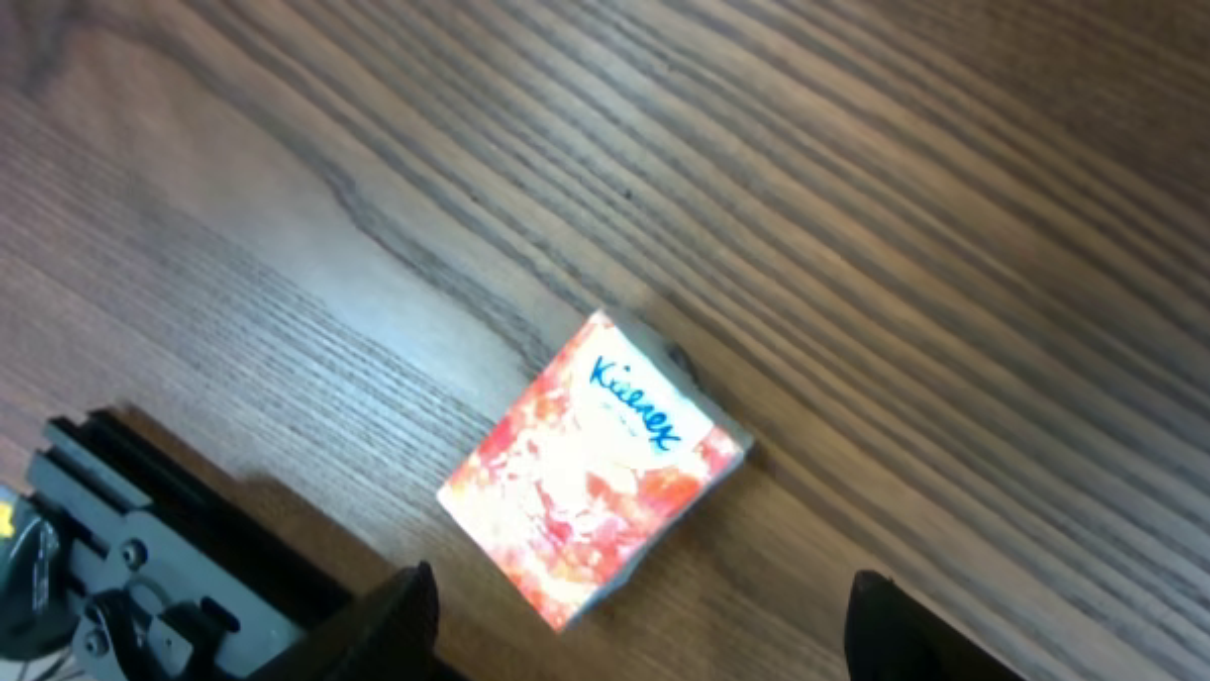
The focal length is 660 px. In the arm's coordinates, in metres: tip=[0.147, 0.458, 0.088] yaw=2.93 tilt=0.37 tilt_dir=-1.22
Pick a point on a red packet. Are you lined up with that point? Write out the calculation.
Red packet: at (613, 443)
Where the gripper would land: (700, 468)
Gap right in the image ≈ -0.023 m
Gap up in the image ≈ 0.005 m
Image right, in the arm's axes = (cos(yaw), sin(yaw)) = (cos(2.93), sin(2.93)) = (-0.978, 0.210)
Image up, in the arm's axes = (-sin(yaw), cos(yaw)) = (-0.210, -0.978)
Move = gap right × image right + gap up × image up = -0.023 × (-0.978, 0.210) + 0.005 × (-0.210, -0.978) = (0.021, -0.010) m
Goal = tip + move = (0.147, 0.458) + (0.021, -0.010) = (0.168, 0.448) m
Length of the move = √(0.021² + (-0.010)²) = 0.023 m
Lined up (within 0.02 m)? 0.023 ≥ 0.02, so no
